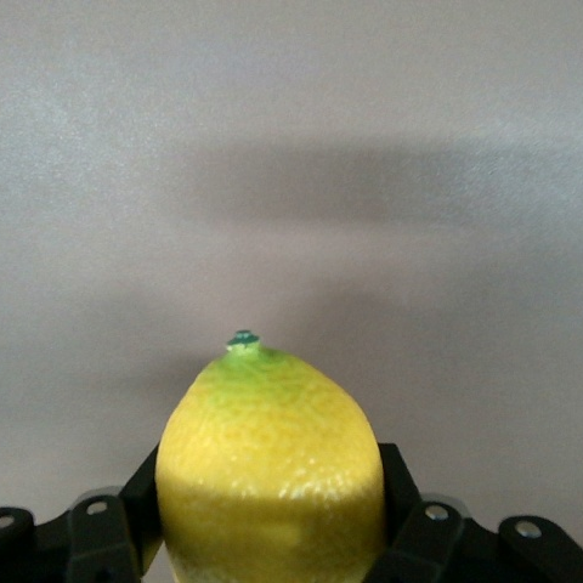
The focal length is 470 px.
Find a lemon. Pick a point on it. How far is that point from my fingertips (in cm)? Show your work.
Where the fingertips would meet: at (279, 474), depth ≈ 16.4 cm
Lemon: at (271, 470), depth ≈ 10.3 cm
Forward = object depth - fingertip depth = 10.3 - 16.4 = -6.1 cm
Right of the fingertips ≈ 0.2 cm
Down from the fingertips ≈ -2.4 cm
Straight-line distance = √(forward² + right² + down²) = √((-6.1)² + 0.2² + (-2.4)²) = 6.6 cm
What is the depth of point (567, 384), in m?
0.236
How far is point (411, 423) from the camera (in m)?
0.231
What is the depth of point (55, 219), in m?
0.188
